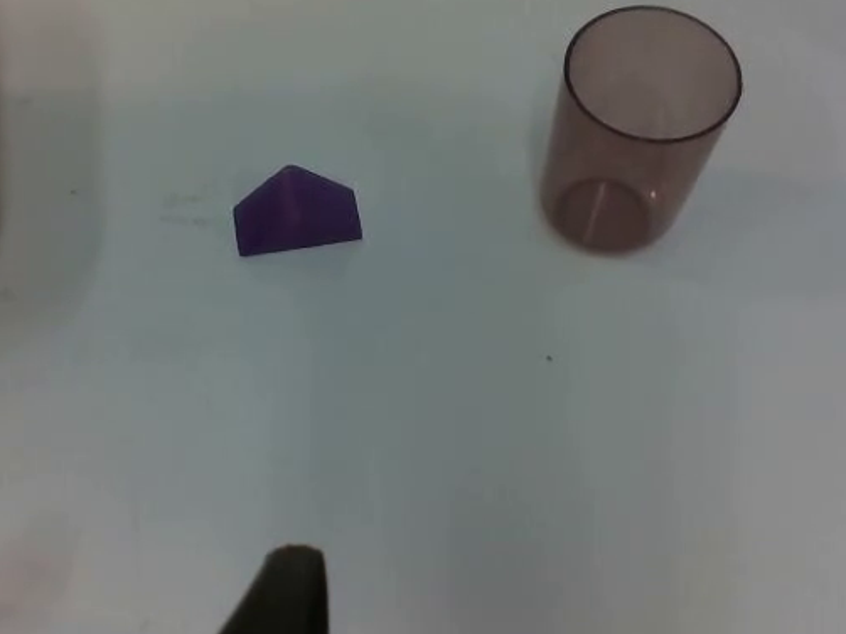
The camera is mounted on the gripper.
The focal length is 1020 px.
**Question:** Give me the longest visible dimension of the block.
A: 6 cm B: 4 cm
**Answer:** A: 6 cm

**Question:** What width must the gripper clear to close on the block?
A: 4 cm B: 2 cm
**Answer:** A: 4 cm

